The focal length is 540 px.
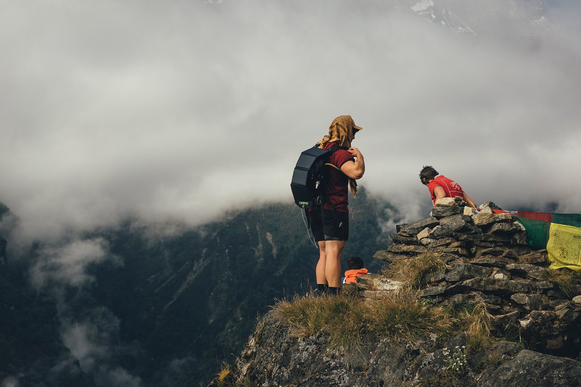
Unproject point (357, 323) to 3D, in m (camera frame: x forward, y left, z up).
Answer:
(9.82, -1.13, -2.24)

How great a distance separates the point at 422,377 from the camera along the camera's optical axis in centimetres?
861

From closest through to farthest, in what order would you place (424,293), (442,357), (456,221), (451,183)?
(442,357)
(424,293)
(456,221)
(451,183)

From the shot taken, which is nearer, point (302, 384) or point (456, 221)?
point (302, 384)

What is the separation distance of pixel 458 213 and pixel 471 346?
497 centimetres

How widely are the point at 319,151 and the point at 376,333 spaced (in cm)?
365

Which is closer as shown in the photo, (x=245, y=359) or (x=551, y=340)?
(x=551, y=340)

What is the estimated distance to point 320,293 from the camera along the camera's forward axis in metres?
11.7

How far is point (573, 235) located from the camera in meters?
11.6

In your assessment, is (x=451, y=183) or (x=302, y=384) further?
(x=451, y=183)

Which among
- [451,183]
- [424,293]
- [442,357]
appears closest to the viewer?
[442,357]

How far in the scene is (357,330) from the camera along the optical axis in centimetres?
974

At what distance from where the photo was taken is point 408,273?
1106cm

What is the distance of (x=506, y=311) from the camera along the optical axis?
31.9 ft

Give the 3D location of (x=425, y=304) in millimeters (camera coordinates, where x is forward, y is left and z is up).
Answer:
(9876, -2298, -1897)

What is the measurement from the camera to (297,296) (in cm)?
1170

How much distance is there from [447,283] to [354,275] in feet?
11.4

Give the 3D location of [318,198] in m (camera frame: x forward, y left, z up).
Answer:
(11.16, -0.55, -0.08)

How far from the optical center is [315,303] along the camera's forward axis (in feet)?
35.8

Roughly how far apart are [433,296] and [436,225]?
298 centimetres

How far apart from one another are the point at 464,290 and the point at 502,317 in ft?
3.28

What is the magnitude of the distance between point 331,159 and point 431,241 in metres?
3.12

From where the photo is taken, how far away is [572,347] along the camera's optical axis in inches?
384
